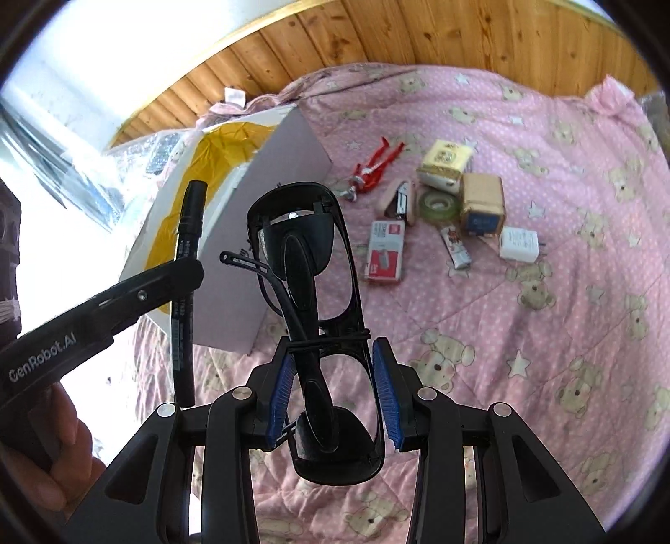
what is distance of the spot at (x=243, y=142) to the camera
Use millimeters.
379
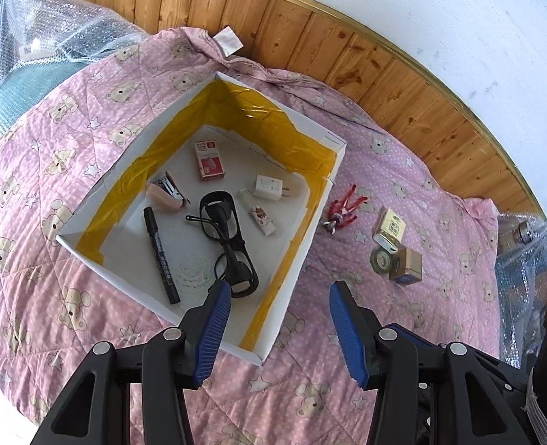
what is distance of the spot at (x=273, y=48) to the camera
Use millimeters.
451
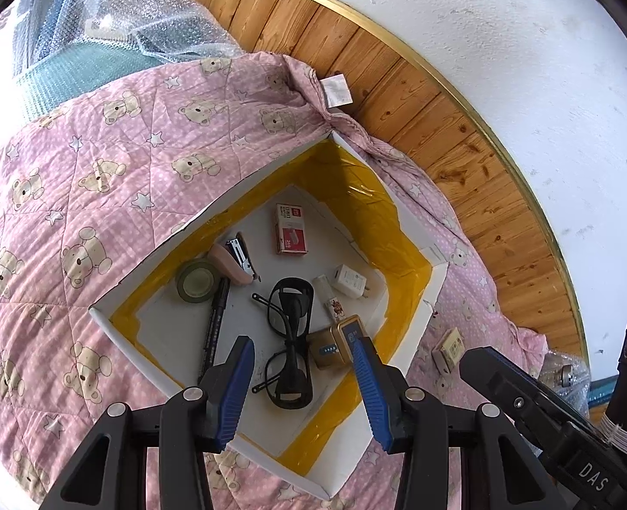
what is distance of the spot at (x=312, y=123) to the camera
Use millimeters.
469
